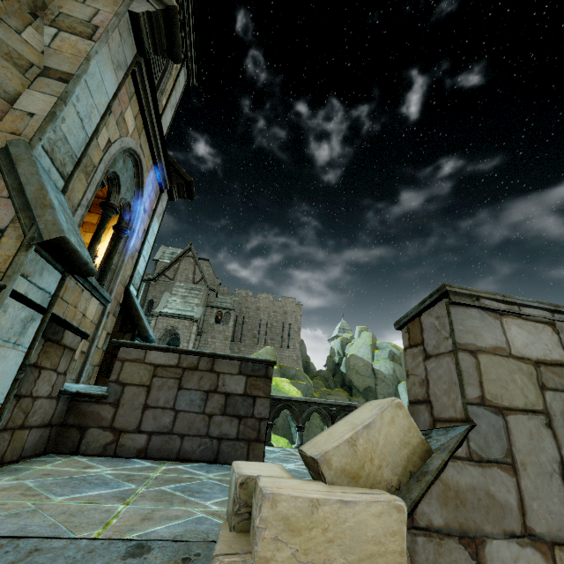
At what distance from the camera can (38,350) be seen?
326cm

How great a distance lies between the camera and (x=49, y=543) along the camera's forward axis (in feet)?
4.92

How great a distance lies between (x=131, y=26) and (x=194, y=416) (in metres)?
6.71

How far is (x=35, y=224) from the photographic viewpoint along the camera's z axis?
2.86 m

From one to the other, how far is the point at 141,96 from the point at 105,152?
5.56ft

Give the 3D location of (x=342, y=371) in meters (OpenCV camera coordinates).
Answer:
(10.11, 14.98, 47.22)

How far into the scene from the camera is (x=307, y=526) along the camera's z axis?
4.14 feet

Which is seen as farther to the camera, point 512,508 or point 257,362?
point 257,362

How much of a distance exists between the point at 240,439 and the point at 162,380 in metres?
1.55

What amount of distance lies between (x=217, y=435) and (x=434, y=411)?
139 inches

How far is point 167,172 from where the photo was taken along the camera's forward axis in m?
8.20

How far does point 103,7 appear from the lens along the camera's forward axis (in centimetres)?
454

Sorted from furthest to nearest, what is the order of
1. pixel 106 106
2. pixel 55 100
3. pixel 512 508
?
1. pixel 106 106
2. pixel 55 100
3. pixel 512 508

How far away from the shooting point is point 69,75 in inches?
151

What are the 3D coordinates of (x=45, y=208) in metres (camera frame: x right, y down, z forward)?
(-2.43, -0.75, 2.89)

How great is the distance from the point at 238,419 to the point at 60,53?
19.5ft

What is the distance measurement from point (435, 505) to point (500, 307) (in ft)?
4.63

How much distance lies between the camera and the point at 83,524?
1.85m

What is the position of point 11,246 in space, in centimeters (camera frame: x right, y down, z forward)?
(-268, -35, 279)

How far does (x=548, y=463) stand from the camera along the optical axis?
168 centimetres

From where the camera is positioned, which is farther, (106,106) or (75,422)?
(106,106)

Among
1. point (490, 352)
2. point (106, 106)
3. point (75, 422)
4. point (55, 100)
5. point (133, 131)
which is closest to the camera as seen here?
point (490, 352)

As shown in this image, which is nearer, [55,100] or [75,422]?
[55,100]
